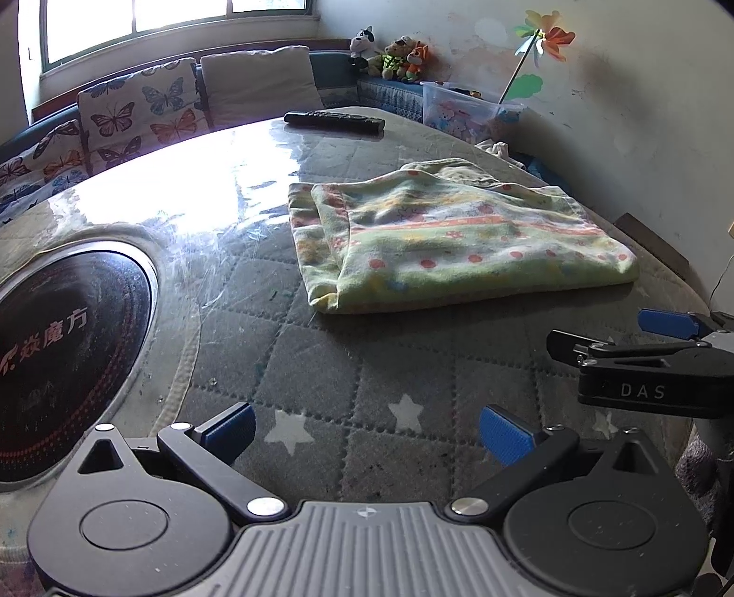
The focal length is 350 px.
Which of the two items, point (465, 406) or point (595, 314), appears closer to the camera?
point (465, 406)

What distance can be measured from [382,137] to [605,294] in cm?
38.5

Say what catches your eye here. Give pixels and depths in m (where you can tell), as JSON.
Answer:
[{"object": "remote control", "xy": [333, 121], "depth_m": 0.513}, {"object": "black round cooktop", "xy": [61, 358]}, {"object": "green flowered cloth", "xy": [456, 236], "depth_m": 0.247}, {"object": "quilted table cover", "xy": [366, 377], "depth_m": 0.186}]

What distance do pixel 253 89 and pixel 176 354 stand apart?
5.790 feet

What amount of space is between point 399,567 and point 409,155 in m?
0.464

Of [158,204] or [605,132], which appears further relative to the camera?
[605,132]

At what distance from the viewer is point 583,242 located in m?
0.288

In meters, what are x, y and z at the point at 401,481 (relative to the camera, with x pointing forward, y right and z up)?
(0.145, 0.016, -0.084)

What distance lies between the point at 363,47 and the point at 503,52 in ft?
3.067

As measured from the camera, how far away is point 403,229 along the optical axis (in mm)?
251

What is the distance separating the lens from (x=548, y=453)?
0.249 feet

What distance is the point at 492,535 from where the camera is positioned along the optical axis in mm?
49

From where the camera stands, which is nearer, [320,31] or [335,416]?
[335,416]

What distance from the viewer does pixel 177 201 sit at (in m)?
0.321

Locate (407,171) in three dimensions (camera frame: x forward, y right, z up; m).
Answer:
(0.313, 0.038, 0.119)

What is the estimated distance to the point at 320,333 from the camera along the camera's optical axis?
20.7 cm

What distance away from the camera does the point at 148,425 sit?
5.84 inches

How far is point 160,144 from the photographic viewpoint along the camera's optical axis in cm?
130.7
